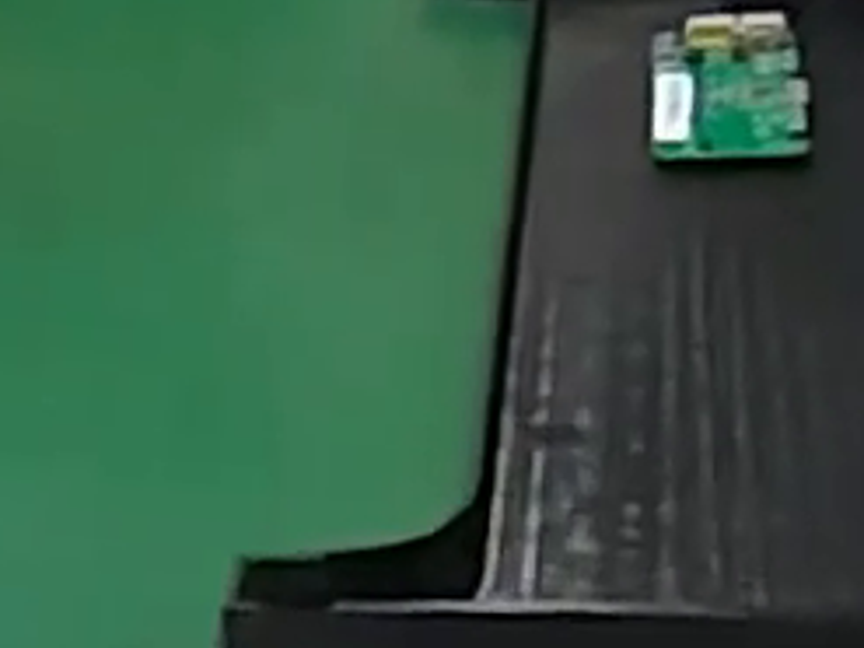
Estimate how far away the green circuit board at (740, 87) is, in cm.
72.6
